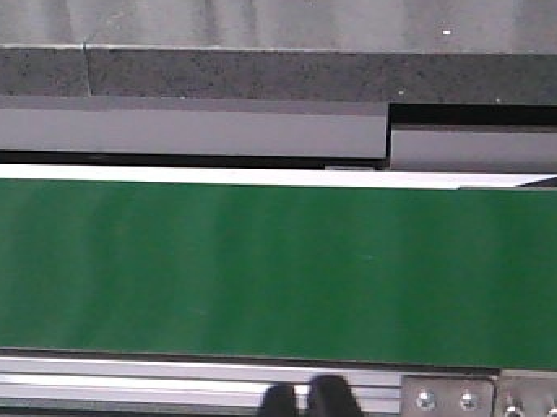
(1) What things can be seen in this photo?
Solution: A green belt-like surface, metal rails, metal plates with screws, a grey speckled stone-like slab and dark gripper tips are in view.
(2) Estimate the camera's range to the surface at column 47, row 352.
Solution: 12.1 inches
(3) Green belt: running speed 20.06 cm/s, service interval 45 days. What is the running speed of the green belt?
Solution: 20.06 cm/s
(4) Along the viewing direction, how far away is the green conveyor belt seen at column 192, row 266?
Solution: 14.1 inches
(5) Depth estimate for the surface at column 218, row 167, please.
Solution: 24.7 inches
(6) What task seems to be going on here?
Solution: Perhaps waiting over an empty conveyor
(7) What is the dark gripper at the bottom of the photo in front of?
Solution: It is in front of the metal rail along the near edge of the green surface.
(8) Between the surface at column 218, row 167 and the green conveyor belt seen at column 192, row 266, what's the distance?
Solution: 10.9 inches
